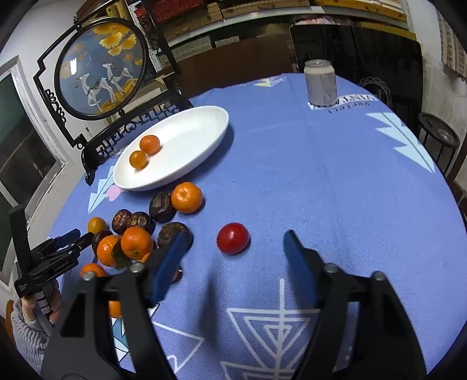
the lone tomato near (232, 238)–the white dish near (198, 140) distance: 23.2 cm
camera-nearest of the worktop and the can: The worktop
the framed round screen near (100, 79) / the worktop near (321, 175) distance: 55.7 cm
